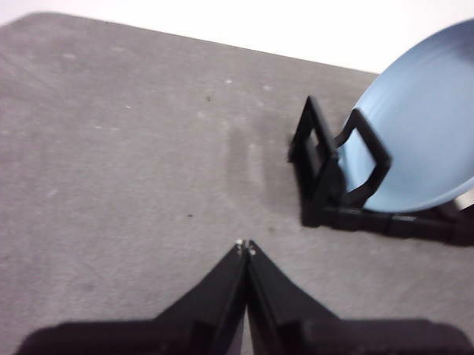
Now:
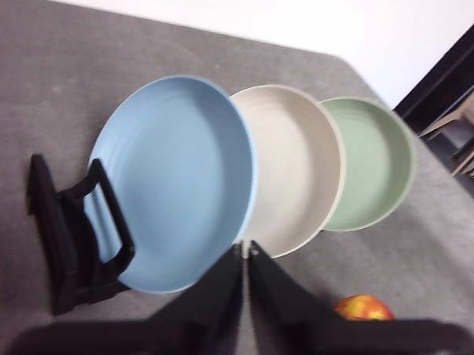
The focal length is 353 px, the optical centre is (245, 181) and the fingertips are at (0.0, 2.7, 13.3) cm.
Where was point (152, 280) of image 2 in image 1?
[401, 211]
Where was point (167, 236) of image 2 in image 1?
[419, 176]
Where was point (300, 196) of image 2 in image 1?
out of view
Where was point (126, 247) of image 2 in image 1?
[381, 164]
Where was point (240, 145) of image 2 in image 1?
out of view
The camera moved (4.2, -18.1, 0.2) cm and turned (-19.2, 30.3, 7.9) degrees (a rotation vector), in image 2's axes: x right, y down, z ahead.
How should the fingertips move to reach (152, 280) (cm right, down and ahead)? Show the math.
Match in image 1: (401, 211)
Lens distortion: small
Corrected for the turn = (401, 211) rotated by (19.2, -30.3, -7.9) degrees = (200, 83)
Disparity in y = 83 - 280 = -197 px
Pixels from centre = 83 - 181 = -98 px
Depth = (focal length · move down - pixels from centre · move ahead) / disparity = (353 · (-18.1) - (-98) · 0.2) / (-197) = (-6389.3 - (-19.6)) / (-197) = -6369.7 / (-197) = 32.3 cm
Right of the camera = (x - centre x) · depth / focal length = (152 - 245) · 32.3 / 353 = -8.5 cm
Down from the camera = (y - centre y) · depth / focal length = (280 - 181) · 32.3 / 353 = 9.1 cm
From the fingertips = (right, down, depth) - fingertips = (-8.5, 9.1, 32.3) - (0.0, 2.7, 13.3) = (-8.5, 6.4, 19.0) cm
Would closing now pinch that exact spot? no
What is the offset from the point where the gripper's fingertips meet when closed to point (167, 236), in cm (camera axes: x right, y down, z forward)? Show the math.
Match in image 1: (419, 176)
Lens distortion: small
Corrected for the turn = (419, 176) rotated by (19.2, -30.3, -7.9) degrees = (213, 46)
Disparity in y = 46 - 236 = -190 px
Pixels from centre = 46 - 181 = -135 px
Depth = (focal length · move down - pixels from centre · move ahead) / disparity = (353 · (-18.1) - (-135) · 0.2) / (-190) = (-6389.3 - (-27)) / (-190) = -6362.3 / (-190) = 33.5 cm
Right of the camera = (x - centre x) · depth / focal length = (167 - 245) · 33.5 / 353 = -7.4 cm
Down from the camera = (y - centre y) · depth / focal length = (236 - 181) · 33.5 / 353 = 5.2 cm
From the fingertips = (right, down, depth) - fingertips = (-7.4, 5.2, 33.5) - (0.0, 2.7, 13.3) = (-7.4, 2.5, 20.2) cm
Would closing now pinch that exact spot? no
